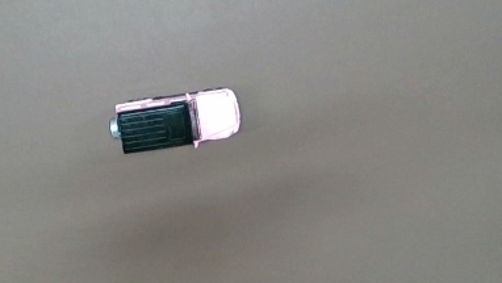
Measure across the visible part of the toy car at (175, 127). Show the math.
True size ≈ 5.2 cm
Endpoints: (171, 96), (178, 145)
Size in pixels = √((178 - 171)² + (145 - 96)²) = 49 px
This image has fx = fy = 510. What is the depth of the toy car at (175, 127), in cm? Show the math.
Depth = focal length · true size / size in pixels = 510 · 5.2 / 49 = 54.1 cm
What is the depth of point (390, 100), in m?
0.556
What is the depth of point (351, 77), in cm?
55.0
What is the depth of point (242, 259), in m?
0.578
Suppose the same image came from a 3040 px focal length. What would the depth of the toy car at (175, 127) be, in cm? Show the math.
Depth = focal length · true size / size in pixels = 3040 · 5.2 / 49 = 322.6 cm
